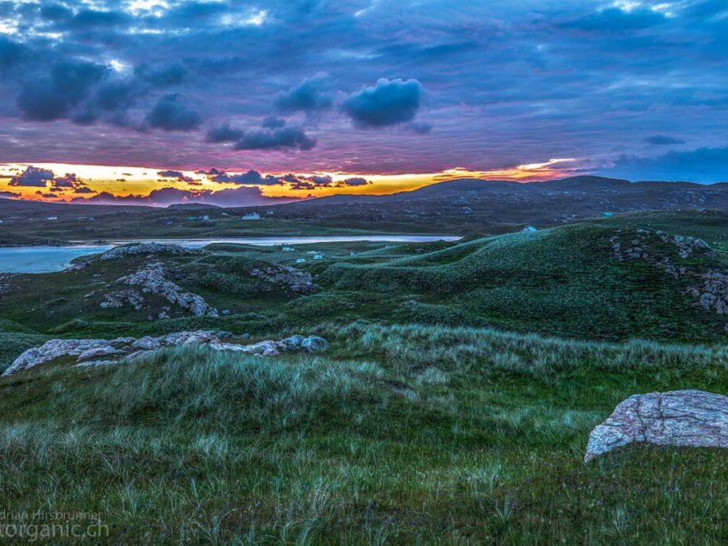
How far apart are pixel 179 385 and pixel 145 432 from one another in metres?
2.82

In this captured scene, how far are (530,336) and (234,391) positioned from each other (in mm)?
18005

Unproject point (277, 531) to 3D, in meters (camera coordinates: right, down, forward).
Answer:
(-0.91, 2.72, 4.66)

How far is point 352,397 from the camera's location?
39.4ft

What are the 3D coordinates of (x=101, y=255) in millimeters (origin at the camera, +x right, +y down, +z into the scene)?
(-36700, -2426, 62553)

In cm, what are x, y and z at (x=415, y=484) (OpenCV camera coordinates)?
(74, 299, 620)

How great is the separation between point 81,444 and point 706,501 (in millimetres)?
9071

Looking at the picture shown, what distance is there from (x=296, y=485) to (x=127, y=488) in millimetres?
2168

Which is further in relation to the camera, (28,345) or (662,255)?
(662,255)

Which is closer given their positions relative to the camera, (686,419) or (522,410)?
(686,419)

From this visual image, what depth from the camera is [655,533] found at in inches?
170

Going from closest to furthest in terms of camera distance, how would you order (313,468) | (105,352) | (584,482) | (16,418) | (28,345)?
(584,482) < (313,468) < (16,418) < (105,352) < (28,345)

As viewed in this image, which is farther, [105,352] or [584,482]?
[105,352]

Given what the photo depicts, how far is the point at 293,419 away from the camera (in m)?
10.6

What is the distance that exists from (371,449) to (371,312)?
29.2 metres

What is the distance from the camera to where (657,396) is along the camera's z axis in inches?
377

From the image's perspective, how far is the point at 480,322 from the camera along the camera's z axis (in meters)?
34.1

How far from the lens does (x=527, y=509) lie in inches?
199

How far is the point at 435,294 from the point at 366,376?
3056 cm

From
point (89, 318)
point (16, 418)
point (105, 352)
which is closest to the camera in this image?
point (16, 418)

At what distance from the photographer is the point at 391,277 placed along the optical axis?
1917 inches

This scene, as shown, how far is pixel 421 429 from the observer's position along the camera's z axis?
35.0ft

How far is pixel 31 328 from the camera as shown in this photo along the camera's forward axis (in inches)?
1452
